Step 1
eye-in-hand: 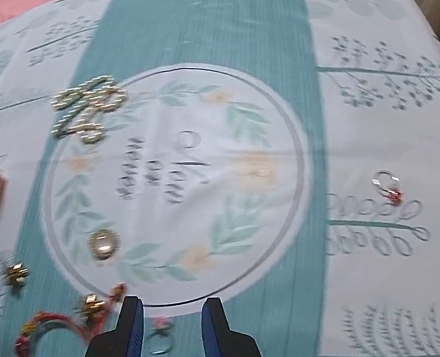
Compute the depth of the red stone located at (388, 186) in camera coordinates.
about 19.7 cm

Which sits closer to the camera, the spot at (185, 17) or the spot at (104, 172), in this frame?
the spot at (104, 172)

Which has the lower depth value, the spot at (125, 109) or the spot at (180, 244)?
the spot at (180, 244)

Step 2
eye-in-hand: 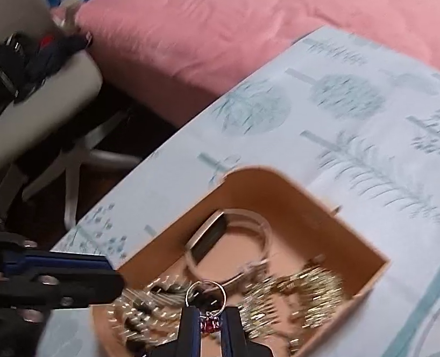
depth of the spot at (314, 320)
about 18.3 cm

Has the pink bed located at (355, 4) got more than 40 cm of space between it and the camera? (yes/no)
yes

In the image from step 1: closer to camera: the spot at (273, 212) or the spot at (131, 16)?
the spot at (273, 212)

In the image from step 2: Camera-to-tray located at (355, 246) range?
about 20.8 cm

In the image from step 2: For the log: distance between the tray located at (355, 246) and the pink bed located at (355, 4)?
about 84.7 cm

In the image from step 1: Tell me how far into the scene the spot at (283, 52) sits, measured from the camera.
about 26.3 cm

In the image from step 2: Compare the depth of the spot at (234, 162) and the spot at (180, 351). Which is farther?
the spot at (234, 162)

